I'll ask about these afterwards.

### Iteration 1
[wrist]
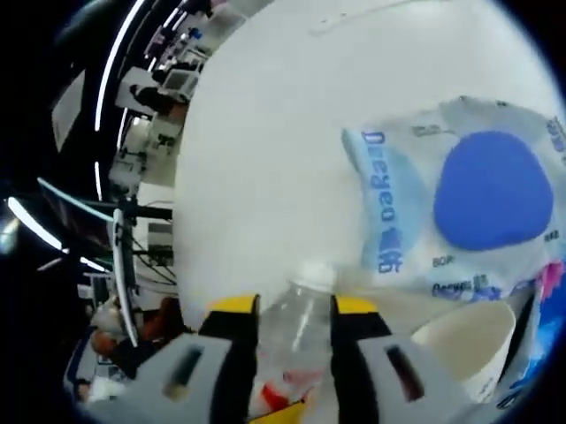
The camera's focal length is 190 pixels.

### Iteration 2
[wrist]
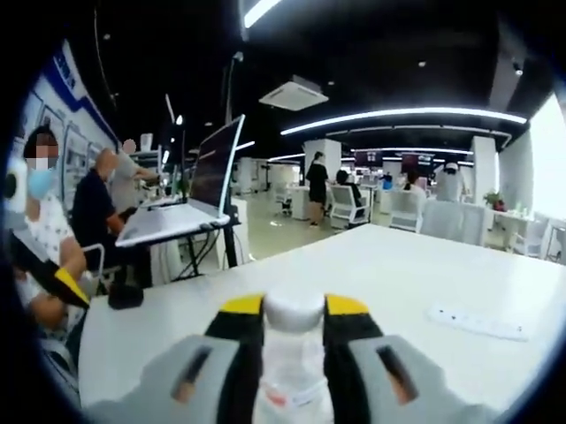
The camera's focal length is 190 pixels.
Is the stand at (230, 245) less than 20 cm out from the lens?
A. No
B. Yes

A

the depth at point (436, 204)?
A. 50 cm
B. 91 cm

B

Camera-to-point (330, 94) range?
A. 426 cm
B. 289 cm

B

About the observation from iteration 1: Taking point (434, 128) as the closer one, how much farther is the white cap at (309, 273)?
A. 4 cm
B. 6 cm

B

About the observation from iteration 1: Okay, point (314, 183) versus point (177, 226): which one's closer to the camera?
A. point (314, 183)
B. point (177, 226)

A

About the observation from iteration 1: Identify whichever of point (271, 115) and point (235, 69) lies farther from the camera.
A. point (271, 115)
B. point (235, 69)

B

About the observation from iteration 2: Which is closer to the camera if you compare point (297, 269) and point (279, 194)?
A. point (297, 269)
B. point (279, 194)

A

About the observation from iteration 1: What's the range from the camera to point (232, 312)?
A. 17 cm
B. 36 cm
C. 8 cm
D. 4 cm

C

